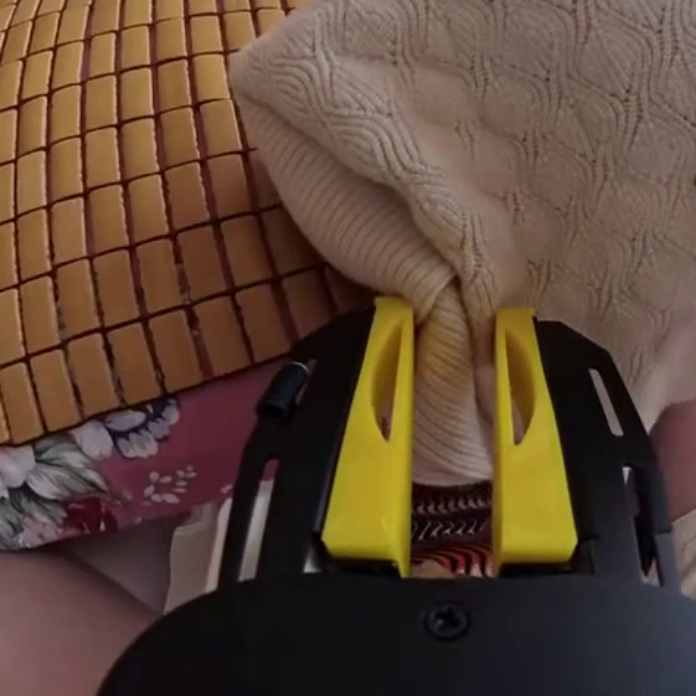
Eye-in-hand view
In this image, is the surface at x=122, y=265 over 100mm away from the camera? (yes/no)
yes
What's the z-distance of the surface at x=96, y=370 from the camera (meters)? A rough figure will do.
0.23m
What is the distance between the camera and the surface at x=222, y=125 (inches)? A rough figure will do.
10in
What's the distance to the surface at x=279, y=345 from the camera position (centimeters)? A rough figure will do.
24cm
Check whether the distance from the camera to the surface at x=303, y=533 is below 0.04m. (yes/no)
no
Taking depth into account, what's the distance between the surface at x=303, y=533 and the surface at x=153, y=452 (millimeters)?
209mm
